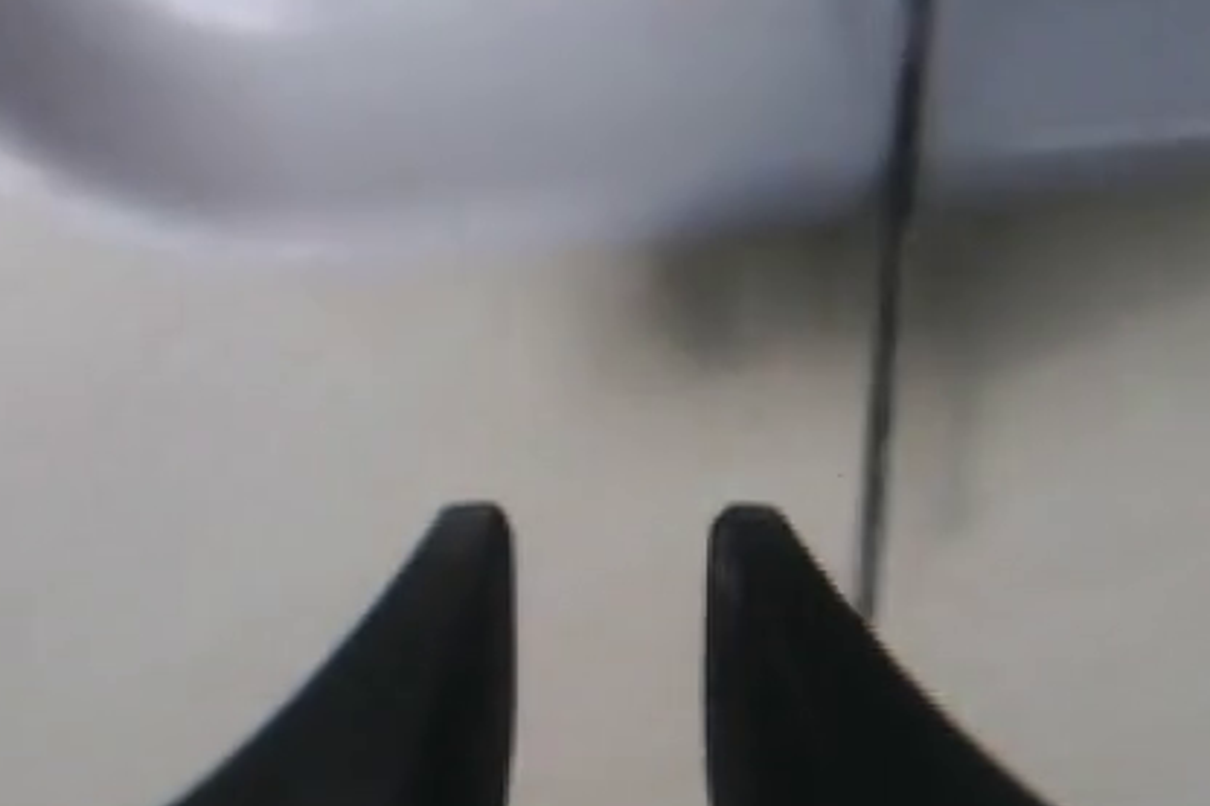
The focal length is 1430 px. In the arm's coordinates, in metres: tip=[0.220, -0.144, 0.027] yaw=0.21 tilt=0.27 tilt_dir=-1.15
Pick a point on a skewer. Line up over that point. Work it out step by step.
Skewer: pixel (894, 176)
Spot straight below the gripper: (600, 377)
Gap right in the image ≈ 0.027 m
Gap up in the image ≈ 0.024 m
Image right, in the arm's axes = (cos(yaw), sin(yaw)) = (cos(0.21), sin(0.21)) = (0.978, 0.208)
Image up, in the arm's axes = (-sin(yaw), cos(yaw)) = (-0.208, 0.978)
Move = gap right · image right + gap up · image up = 0.027 · (0.978, 0.208) + 0.024 · (-0.208, 0.978) = (0.021, 0.029) m
Target = tip + move = (0.220, -0.144) + (0.021, 0.029) = (0.241, -0.115) m
Length of the move = √(0.021² + 0.029²) = 0.036 m
Already lined up (within 0.02 m)? 0.036 ≥ 0.02, so no
